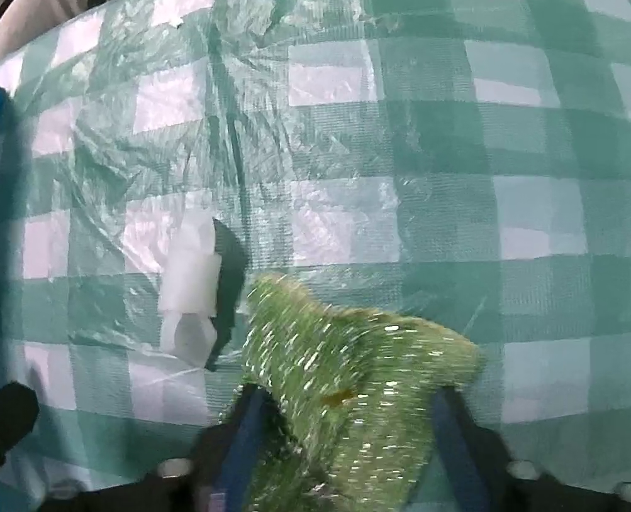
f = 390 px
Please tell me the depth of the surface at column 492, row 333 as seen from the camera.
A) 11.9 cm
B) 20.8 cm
A)
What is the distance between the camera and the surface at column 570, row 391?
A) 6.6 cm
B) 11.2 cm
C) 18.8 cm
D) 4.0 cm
B)
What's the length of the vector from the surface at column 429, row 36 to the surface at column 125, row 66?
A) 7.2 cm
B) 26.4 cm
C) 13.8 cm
C)
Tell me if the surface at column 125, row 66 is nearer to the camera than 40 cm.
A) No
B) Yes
B)
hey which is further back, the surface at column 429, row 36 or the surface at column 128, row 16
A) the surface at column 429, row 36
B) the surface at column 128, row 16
B)
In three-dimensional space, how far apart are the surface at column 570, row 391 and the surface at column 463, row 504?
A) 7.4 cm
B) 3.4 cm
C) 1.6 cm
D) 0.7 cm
A)
